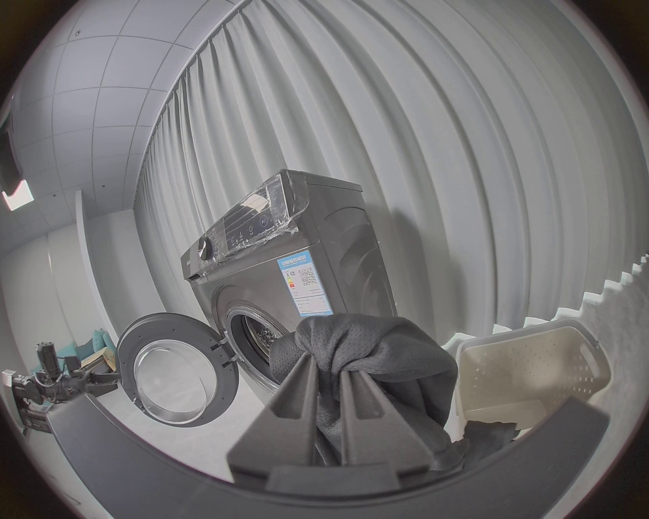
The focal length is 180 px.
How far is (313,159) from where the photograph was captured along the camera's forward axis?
2.530 feet

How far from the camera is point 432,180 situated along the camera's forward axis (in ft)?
2.069

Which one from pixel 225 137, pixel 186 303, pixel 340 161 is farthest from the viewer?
pixel 186 303

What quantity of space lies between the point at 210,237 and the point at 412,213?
2.266ft

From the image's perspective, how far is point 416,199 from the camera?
2.027 feet

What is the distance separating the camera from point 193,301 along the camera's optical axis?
185.0 cm

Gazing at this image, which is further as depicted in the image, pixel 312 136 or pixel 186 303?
pixel 186 303

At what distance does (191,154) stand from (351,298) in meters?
1.720

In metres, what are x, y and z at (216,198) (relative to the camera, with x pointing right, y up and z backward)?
(-0.785, 0.439, -1.103)

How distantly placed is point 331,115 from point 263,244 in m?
0.720

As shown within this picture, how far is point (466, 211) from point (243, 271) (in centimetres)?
78.7

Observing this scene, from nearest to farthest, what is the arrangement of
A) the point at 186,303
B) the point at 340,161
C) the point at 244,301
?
the point at 244,301, the point at 340,161, the point at 186,303

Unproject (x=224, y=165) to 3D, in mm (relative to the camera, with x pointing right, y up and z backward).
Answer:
(-688, 641, -1014)

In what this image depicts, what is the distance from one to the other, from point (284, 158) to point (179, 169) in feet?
4.134

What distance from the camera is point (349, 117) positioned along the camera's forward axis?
0.668m

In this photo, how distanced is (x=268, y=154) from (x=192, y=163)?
870mm

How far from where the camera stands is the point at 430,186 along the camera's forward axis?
24.93 inches

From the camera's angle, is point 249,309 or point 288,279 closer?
point 288,279

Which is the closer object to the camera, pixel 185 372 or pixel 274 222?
pixel 274 222

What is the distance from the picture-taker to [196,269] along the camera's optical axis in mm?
457

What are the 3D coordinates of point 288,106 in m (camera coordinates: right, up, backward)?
(-0.193, 0.788, -0.720)

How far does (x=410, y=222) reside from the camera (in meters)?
0.668

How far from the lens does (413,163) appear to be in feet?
1.988
